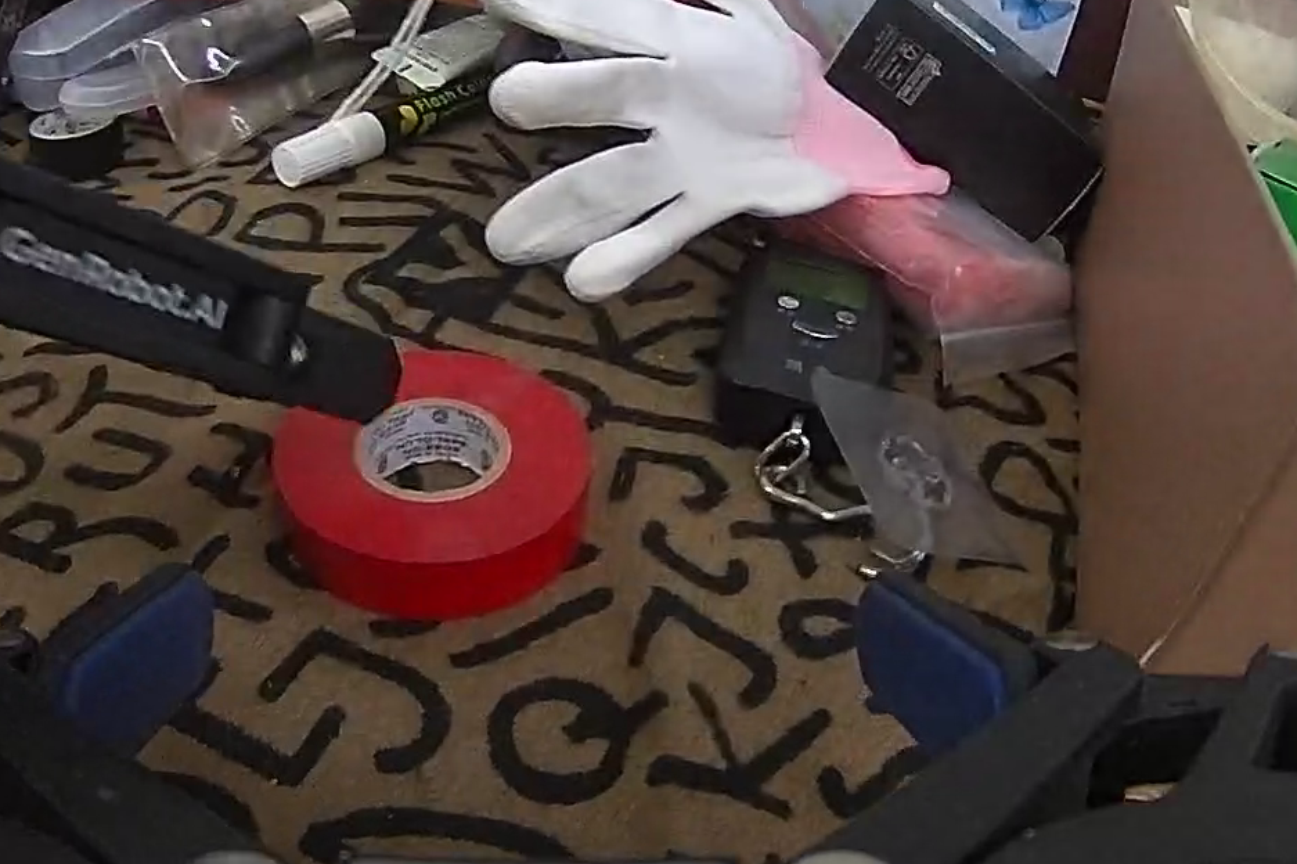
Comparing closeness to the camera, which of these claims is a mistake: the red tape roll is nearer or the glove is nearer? The glove is nearer.
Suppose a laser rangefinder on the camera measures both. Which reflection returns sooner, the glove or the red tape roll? The red tape roll.
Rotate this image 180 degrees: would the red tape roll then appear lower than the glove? No.
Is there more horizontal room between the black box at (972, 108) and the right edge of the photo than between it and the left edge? No.
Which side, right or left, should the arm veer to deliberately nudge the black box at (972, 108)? Right.
